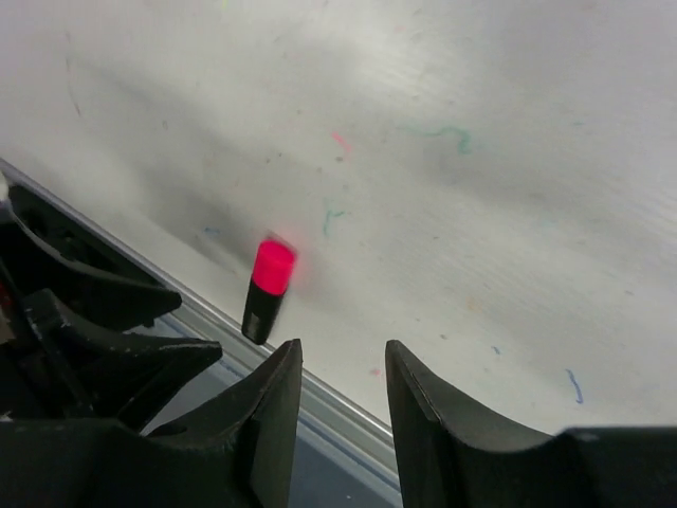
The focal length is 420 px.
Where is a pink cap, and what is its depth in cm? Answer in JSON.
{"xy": [276, 258], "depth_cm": 27.7}
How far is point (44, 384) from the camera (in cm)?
18.5
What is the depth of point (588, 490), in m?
0.034
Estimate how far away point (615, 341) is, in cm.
20.4
